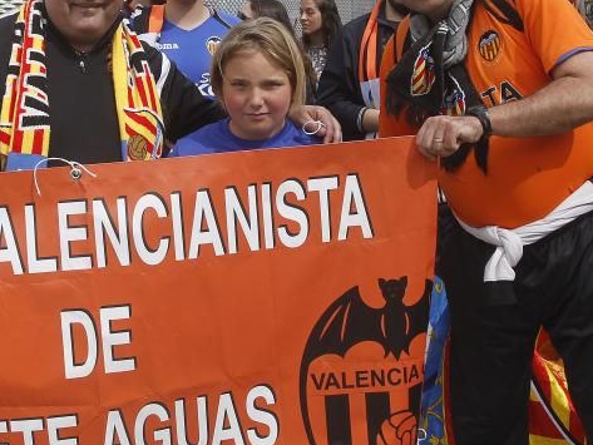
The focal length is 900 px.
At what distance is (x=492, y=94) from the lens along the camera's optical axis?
2639 millimetres

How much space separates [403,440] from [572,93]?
109 centimetres

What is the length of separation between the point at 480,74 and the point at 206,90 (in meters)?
1.94

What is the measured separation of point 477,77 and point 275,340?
96 cm

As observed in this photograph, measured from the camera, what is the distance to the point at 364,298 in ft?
8.58

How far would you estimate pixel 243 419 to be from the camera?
2565mm

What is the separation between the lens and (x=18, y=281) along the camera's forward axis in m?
2.39

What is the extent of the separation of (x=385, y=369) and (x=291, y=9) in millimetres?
9635

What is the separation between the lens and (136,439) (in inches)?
98.3

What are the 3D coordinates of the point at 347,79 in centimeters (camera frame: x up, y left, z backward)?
(71, -25, -449)

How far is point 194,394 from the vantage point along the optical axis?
8.28 ft

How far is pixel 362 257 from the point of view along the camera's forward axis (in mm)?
2609

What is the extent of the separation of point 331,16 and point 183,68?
183 cm

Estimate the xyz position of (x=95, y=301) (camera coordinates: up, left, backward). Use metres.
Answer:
(-0.21, 0.54, -2.43)

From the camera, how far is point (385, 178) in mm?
2611

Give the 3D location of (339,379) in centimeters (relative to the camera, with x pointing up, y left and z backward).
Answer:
(-45, -12, -261)

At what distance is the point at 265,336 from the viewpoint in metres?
2.55

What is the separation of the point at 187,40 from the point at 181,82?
164 centimetres
